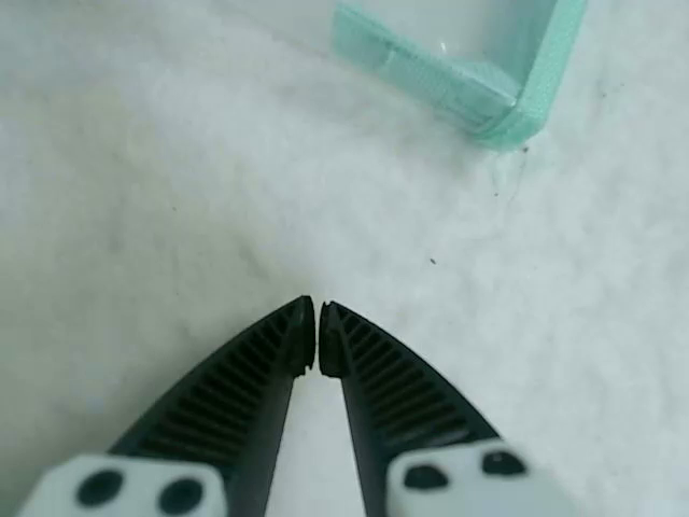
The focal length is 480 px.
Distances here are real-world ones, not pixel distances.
distance between the spot at (73,87) and the spot at (606,265): 206 mm
the spot at (283,247) range from camera: 168 mm
viewer distance to the spot at (464,195): 184 mm
measured depth of the spot at (153,100): 165 mm
